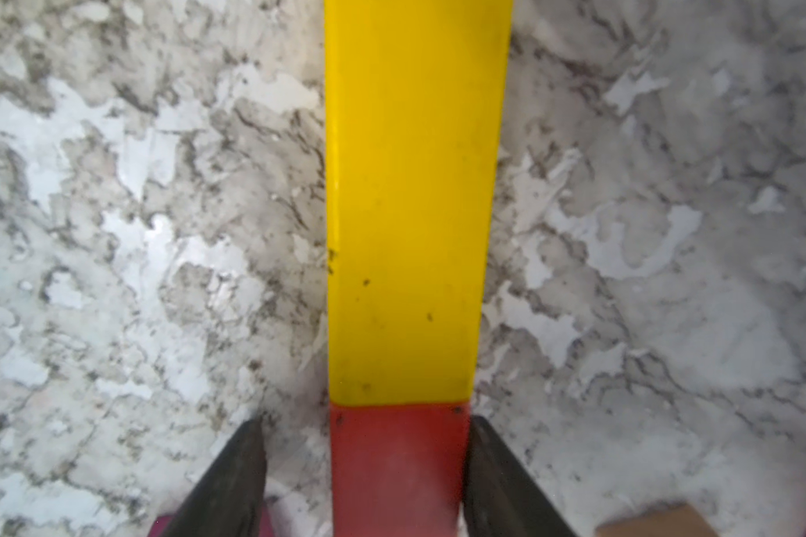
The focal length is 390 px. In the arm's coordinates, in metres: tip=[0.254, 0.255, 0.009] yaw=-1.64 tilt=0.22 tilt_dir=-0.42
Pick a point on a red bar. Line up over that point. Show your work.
Red bar: pixel (396, 485)
Spot straight below the gripper: (355, 443)
Offset right in the image: about 0.008 m
Offset up in the image: about 0.000 m
Image right, in the arm's axes = (cos(yaw), sin(yaw)) = (cos(-1.64), sin(-1.64)) = (-0.069, -0.998)
Image up, in the arm's axes = (-sin(yaw), cos(yaw)) = (0.998, -0.069)
Move = offset right * image right + offset up * image up = 0.008 * (-0.069, -0.998) + 0.000 * (0.998, -0.069) = (-0.001, -0.008) m
Target = tip + move = (0.254, 0.255) + (-0.001, -0.008) = (0.253, 0.247) m
Length of the move = sqrt((-0.001)^2 + (-0.008)^2) = 0.008 m
Lined up to begin with (within 0.02 m)? 0.008 < 0.02, so yes
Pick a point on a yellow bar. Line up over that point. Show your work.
Yellow bar: pixel (413, 146)
Spot straight below the gripper: (355, 443)
Offset right in the image: about 0.008 m
Offset up in the image: about 0.068 m
Image right, in the arm's axes = (cos(yaw), sin(yaw)) = (cos(-1.64), sin(-1.64)) = (-0.069, -0.998)
Image up, in the arm's axes = (-sin(yaw), cos(yaw)) = (0.998, -0.069)
Move = offset right * image right + offset up * image up = 0.008 * (-0.069, -0.998) + 0.068 * (0.998, -0.069) = (0.067, -0.013) m
Target = tip + move = (0.254, 0.255) + (0.067, -0.013) = (0.321, 0.242) m
Length of the move = sqrt(0.067^2 + (-0.013)^2) = 0.068 m
Lined up to begin with (within 0.02 m)? 0.068 >= 0.02, so no
